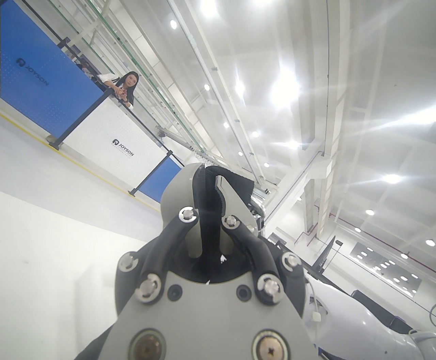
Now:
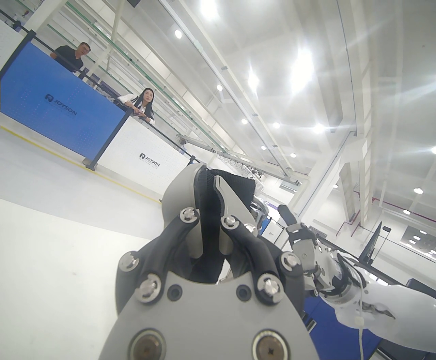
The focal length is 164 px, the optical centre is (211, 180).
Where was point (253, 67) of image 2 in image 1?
[240, 75]
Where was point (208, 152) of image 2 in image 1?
[186, 149]
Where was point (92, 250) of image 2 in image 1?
[49, 238]
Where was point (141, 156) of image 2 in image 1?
[114, 142]
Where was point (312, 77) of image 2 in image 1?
[294, 96]
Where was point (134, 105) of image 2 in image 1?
[115, 86]
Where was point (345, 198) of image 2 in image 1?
[306, 210]
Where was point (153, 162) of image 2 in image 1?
[126, 150]
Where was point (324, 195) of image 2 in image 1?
[288, 206]
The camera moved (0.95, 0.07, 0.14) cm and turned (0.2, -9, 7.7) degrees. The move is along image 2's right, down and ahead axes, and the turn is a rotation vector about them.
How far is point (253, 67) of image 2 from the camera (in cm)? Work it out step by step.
Same point in image 1: (240, 75)
Lens distortion: small
Without the rotation = (240, 75) rotated by (-0.2, 9, -7.7) degrees = (252, 67)
Disparity in x = 252 − 253 = -1 px, too small to triangulate
Estimated depth ≈ 434.3 cm
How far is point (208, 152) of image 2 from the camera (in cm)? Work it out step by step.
Same point in image 1: (186, 149)
Lens distortion: small
Without the rotation = (186, 149) rotated by (-0.2, 9, -7.7) degrees = (208, 152)
Disparity in x = 208 − 208 = 0 px, too small to triangulate
Estimated depth ≈ 832.9 cm
